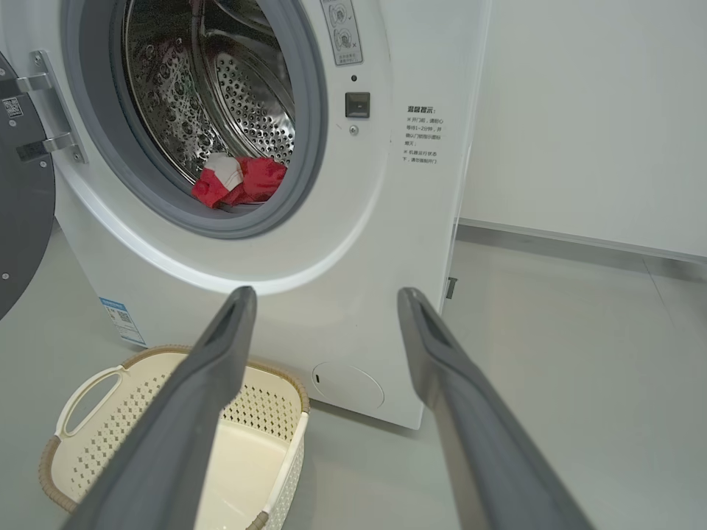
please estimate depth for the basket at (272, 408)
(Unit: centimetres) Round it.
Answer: roughly 50 cm
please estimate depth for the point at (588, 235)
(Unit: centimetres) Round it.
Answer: roughly 89 cm
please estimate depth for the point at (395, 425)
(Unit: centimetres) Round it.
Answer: roughly 56 cm
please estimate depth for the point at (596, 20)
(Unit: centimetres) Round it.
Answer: roughly 66 cm
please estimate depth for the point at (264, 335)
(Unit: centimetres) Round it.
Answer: roughly 50 cm
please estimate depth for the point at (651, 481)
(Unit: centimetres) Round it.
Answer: roughly 51 cm
